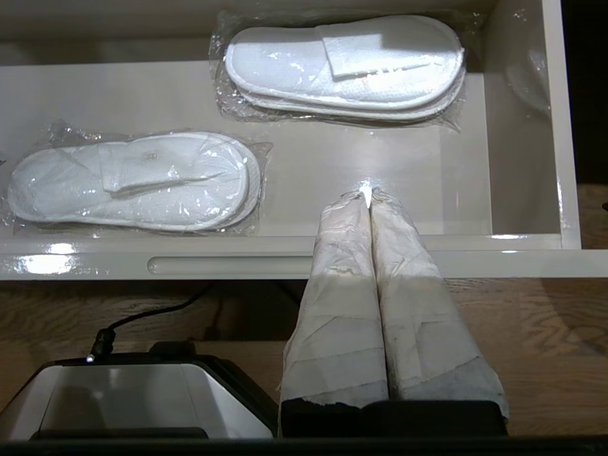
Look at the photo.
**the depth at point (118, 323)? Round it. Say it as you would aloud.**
sixty-nine centimetres

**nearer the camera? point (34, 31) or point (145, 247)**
point (145, 247)

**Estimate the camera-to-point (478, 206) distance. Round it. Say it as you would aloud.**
forty-six centimetres

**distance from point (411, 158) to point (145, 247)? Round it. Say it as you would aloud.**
thirty-two centimetres

